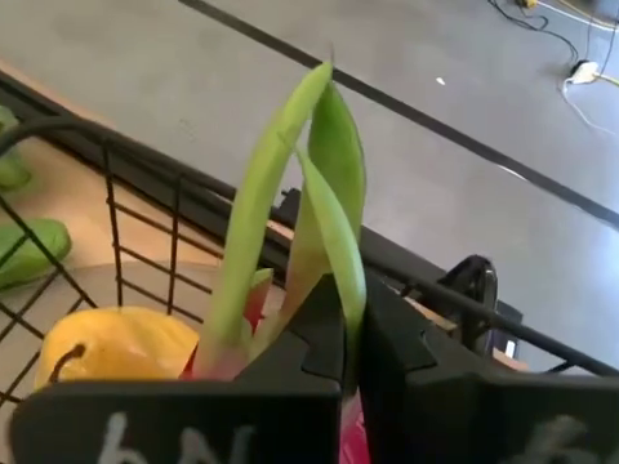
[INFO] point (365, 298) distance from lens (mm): 92
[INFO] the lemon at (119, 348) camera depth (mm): 148
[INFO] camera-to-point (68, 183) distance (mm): 253
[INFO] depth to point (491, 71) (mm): 1976
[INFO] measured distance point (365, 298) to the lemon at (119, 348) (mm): 102
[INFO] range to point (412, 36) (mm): 1943
